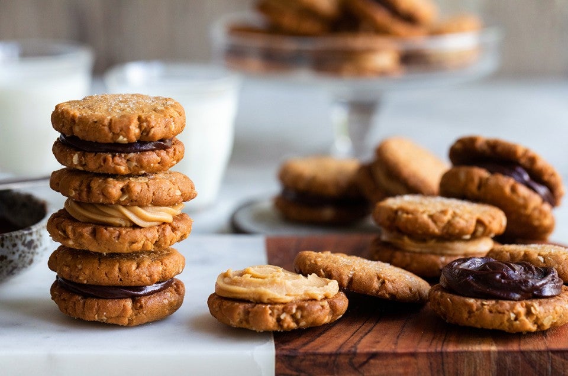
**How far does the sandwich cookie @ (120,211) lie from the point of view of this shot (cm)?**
49.7 cm

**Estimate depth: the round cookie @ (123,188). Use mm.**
492 mm

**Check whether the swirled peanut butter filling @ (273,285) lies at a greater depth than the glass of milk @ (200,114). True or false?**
false

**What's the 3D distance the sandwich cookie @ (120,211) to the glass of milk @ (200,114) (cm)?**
23.9 cm

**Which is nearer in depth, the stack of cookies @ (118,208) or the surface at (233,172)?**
the stack of cookies @ (118,208)

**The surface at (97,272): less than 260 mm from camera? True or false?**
false

